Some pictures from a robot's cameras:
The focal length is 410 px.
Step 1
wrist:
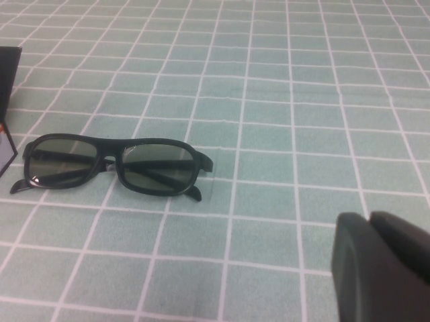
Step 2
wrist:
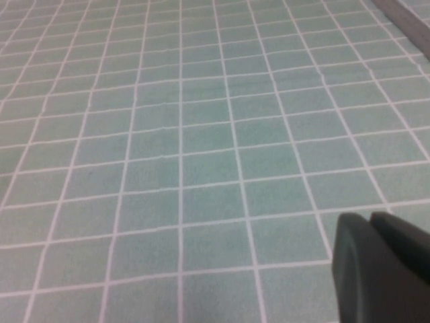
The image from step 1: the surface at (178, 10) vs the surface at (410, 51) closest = The surface at (410, 51)
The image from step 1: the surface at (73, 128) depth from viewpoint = 38.9cm
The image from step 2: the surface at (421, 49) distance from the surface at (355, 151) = 18.8cm
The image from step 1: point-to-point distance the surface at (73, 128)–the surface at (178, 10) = 30.9cm
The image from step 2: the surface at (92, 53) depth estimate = 52.4cm
